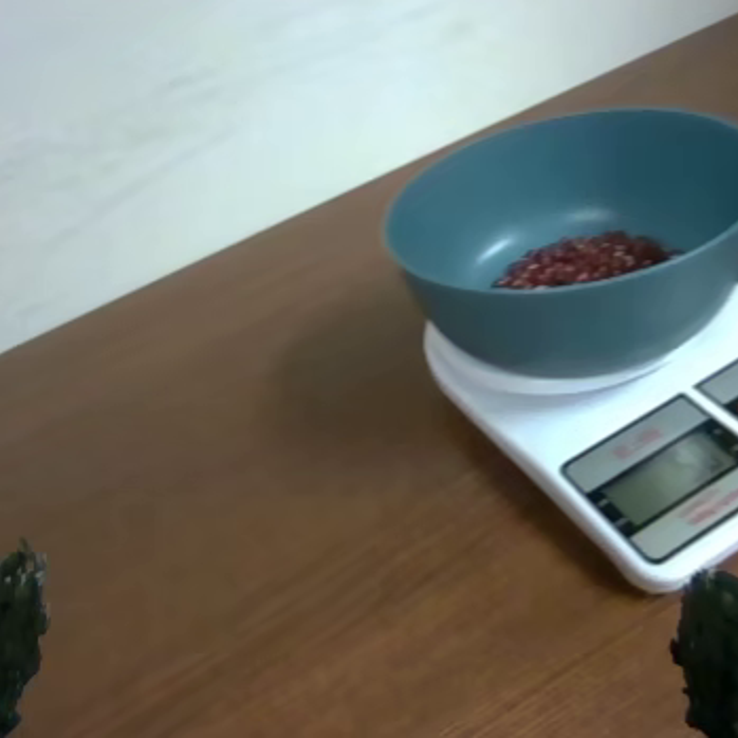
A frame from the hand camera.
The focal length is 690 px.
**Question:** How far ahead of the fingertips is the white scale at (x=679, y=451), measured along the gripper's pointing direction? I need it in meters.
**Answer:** Around 0.165 meters forward.

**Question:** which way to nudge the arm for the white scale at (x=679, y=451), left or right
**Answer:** Right, no doubt.

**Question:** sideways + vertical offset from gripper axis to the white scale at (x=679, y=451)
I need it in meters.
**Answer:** Move 0.126 meters right and 0.085 meters down.

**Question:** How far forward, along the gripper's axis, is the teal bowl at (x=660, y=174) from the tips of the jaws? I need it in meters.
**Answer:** 0.290 meters ahead.

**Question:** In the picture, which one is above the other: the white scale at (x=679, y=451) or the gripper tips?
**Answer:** The white scale at (x=679, y=451) appears above the gripper tips in the picture.

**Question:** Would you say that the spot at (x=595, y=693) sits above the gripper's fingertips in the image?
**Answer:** No.

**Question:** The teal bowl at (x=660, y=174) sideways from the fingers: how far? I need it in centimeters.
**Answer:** Something like 14.9 centimeters right.

